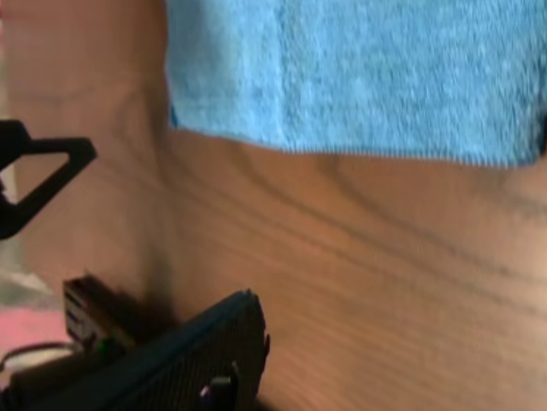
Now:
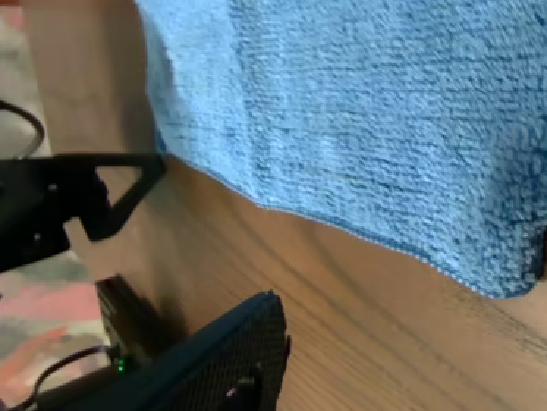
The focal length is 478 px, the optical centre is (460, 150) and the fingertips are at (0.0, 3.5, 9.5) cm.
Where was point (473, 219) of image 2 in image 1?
[493, 109]
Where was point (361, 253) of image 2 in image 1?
[382, 174]
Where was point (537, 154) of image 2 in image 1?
[543, 54]
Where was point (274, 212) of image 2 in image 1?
[300, 154]
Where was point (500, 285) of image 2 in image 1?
[514, 154]
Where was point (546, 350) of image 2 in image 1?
[545, 215]
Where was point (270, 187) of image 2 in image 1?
[299, 131]
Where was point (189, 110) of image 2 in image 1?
[212, 81]
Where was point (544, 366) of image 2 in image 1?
[545, 229]
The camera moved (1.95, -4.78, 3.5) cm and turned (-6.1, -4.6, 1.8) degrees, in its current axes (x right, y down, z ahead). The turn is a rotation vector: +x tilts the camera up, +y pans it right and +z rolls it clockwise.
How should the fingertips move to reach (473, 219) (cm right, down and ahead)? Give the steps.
Match in image 1: (493, 109)
Lens distortion: small
With the camera's turn undone = (493, 109) rotated by (6.1, 4.6, -1.8) degrees = (531, 55)
Shift in y = 55 - 219 = -164 px
Pixels from centre = 55 - 150 = -95 px
Depth = (focal length * move down - pixels from centre * move ahead) / shift = (478 * (-4.78) - (-95) * 3.5) / (-164) = (-2284.84 - (-332.5)) / (-164) = -1952.34 / (-164) = 11.9 cm
Right of the camera = (x - centre x) * depth / focal length = (473 - 460) * 11.9 / 478 = 0.3 cm
Down from the camera = (y - centre y) * depth / focal length = (219 - 150) * 11.9 / 478 = 1.7 cm
Offset = (right, down, depth) - fingertips = (0.3, 1.7, 11.9) - (0.0, 3.5, 9.5) = (0.3, -1.8, 2.4) cm
Between the fingers? no
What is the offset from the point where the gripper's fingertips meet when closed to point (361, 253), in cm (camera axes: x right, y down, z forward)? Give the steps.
Match in image 1: (382, 174)
Lens distortion: small
With the camera's turn undone = (382, 174) rotated by (6.1, 4.6, -1.8) degrees = (421, 125)
Shift in y = 125 - 253 = -128 px
Pixels from centre = 125 - 150 = -25 px
Depth = (focal length * move down - pixels from centre * move ahead) / shift = (478 * (-4.78) - (-25) * 3.5) / (-128) = (-2284.84 - (-87.5)) / (-128) = -2197.34 / (-128) = 17.2 cm
Right of the camera = (x - centre x) * depth / focal length = (361 - 460) * 17.2 / 478 = -3.6 cm
Down from the camera = (y - centre y) * depth / focal length = (253 - 150) * 17.2 / 478 = 3.7 cm
Offset = (right, down, depth) - fingertips = (-3.6, 3.7, 17.2) - (0.0, 3.5, 9.5) = (-3.6, 0.2, 7.7) cm
Between the fingers? no
